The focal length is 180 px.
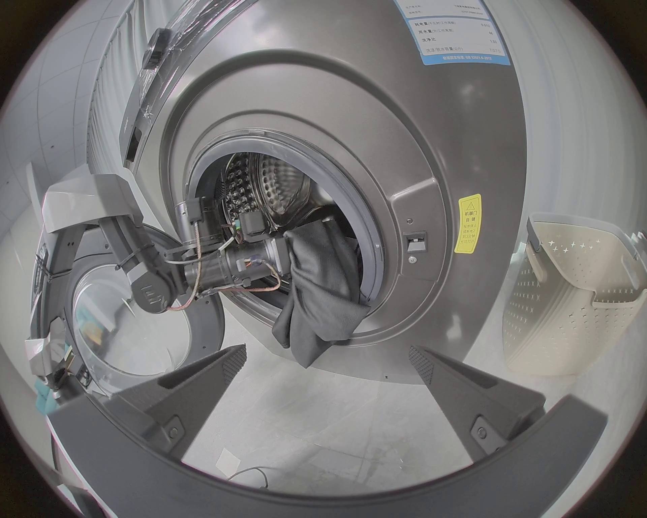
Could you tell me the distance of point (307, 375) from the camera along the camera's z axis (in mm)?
524

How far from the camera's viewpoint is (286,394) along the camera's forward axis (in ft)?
1.58

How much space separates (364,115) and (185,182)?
0.26 metres

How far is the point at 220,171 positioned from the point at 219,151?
9.0cm

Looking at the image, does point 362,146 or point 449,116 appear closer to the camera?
point 449,116

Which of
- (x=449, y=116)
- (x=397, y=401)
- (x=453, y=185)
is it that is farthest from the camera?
(x=397, y=401)

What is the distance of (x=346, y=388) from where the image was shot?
450 mm

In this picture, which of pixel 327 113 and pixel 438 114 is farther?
pixel 327 113

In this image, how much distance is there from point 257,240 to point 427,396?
0.55 metres

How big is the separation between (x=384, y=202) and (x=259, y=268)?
169 mm

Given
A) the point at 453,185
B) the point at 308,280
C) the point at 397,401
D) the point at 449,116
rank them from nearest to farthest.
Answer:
the point at 449,116 < the point at 453,185 < the point at 308,280 < the point at 397,401

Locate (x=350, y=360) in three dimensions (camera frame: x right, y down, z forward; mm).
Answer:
(65, 245, 384)

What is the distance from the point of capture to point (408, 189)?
0.13 meters

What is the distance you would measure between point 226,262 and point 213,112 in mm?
175

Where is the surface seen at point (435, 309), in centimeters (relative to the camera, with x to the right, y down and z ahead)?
(13.7, 6.2, 18.8)

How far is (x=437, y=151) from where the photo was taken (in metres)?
0.10

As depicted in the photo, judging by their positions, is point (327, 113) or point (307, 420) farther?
point (307, 420)

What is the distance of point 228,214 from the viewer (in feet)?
1.06

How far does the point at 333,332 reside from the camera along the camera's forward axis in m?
0.21

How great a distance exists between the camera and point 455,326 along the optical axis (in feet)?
0.64

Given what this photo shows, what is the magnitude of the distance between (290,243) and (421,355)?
0.18 meters

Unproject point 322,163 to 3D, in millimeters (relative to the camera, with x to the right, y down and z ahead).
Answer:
(-1, -80, 136)

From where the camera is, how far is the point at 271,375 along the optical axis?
560 mm
